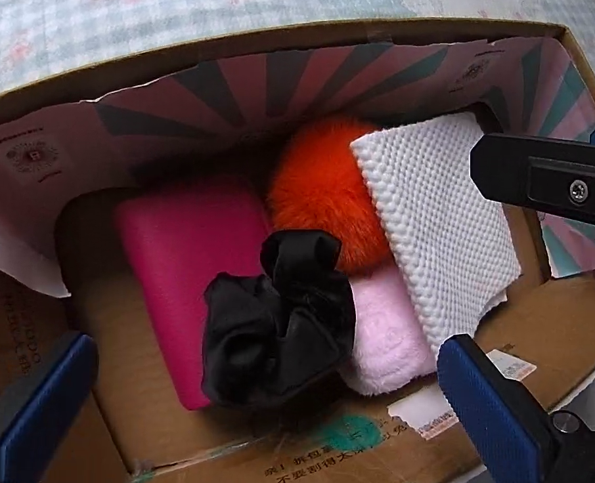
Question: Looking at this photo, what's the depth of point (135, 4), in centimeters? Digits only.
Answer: 22.1

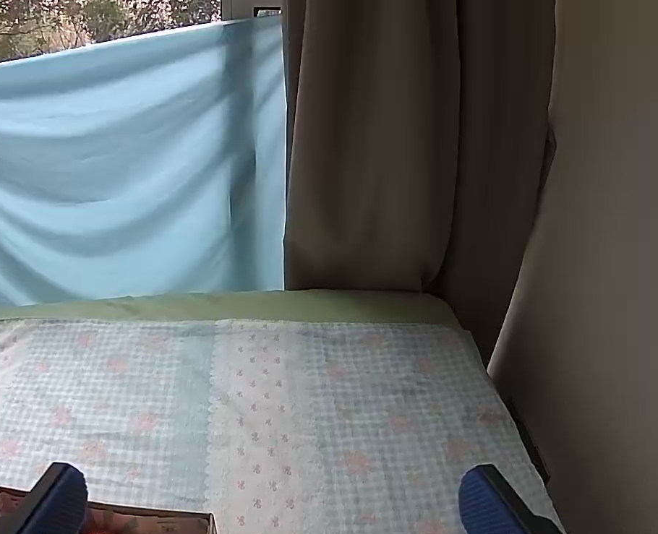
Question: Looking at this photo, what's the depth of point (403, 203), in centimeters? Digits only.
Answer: 94.0

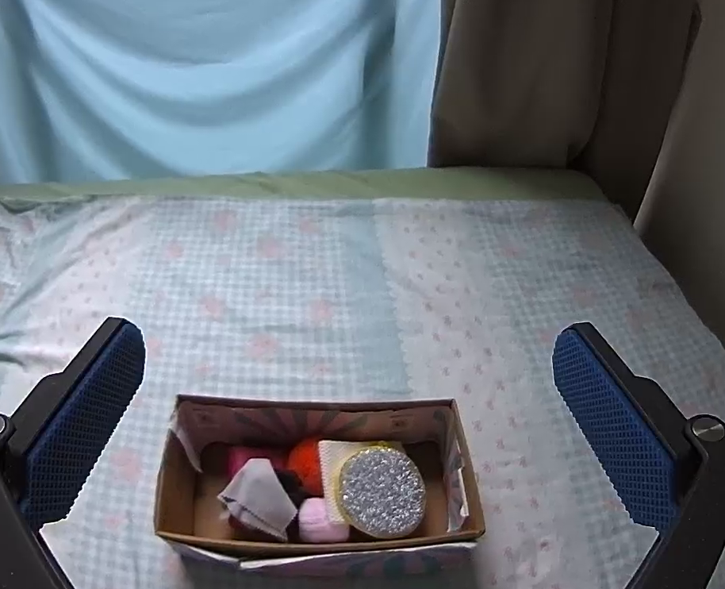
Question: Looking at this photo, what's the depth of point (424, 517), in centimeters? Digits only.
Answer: 53.3

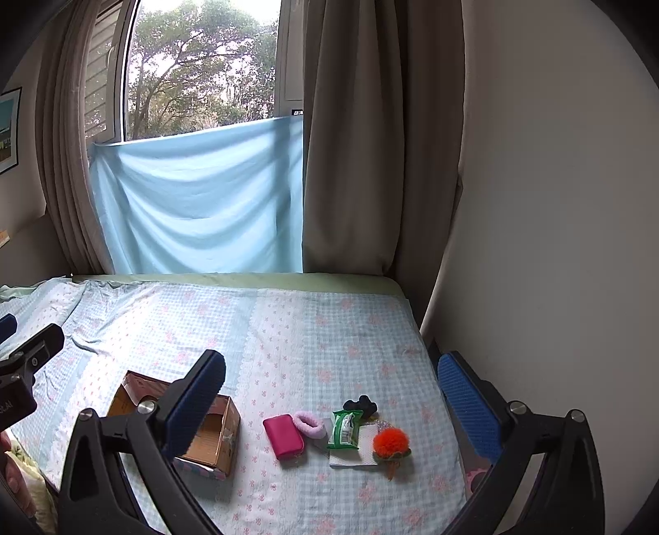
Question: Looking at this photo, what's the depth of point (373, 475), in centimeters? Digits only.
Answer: 41.4

